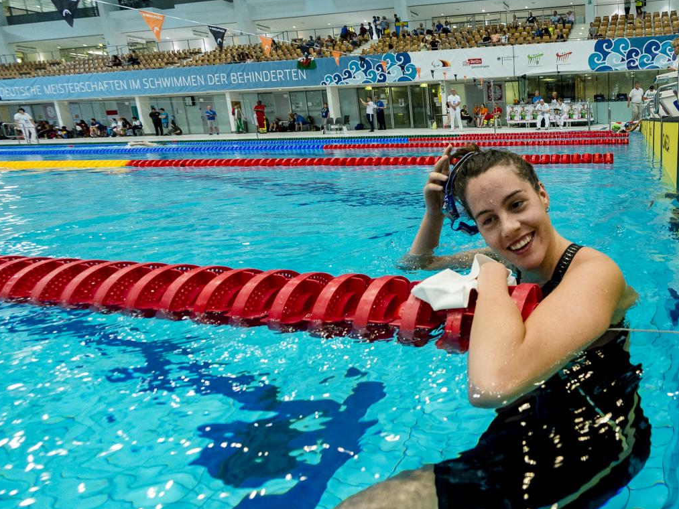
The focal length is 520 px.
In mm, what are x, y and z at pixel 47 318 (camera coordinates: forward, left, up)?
(3365, 1916, -421)

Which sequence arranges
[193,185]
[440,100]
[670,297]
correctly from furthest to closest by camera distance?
[440,100] > [193,185] > [670,297]

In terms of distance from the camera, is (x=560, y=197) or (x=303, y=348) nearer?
(x=303, y=348)

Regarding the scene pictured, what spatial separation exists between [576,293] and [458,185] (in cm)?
63

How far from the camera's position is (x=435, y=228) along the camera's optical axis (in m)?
2.90

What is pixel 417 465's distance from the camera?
189 centimetres

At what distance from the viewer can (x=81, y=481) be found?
6.04 ft

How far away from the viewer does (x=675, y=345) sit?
241 centimetres

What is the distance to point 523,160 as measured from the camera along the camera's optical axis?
1.86 metres

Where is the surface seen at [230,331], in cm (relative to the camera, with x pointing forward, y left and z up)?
(291, 61, -43)

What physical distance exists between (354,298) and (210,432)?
1.11m

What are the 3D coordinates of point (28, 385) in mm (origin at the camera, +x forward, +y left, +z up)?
(2524, 1535, -647)

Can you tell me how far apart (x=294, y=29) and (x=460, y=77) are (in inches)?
568

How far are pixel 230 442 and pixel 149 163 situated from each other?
527 inches

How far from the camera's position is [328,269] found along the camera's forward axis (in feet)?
15.0

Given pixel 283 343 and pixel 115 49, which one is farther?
pixel 115 49

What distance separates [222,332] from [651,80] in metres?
23.6

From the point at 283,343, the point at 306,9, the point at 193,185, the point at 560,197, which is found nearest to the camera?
the point at 283,343

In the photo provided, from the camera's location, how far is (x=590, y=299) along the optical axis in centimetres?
150

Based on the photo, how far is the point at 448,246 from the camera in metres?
4.97

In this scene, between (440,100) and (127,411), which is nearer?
(127,411)

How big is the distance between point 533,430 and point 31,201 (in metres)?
9.62

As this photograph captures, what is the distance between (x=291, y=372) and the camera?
2505 millimetres
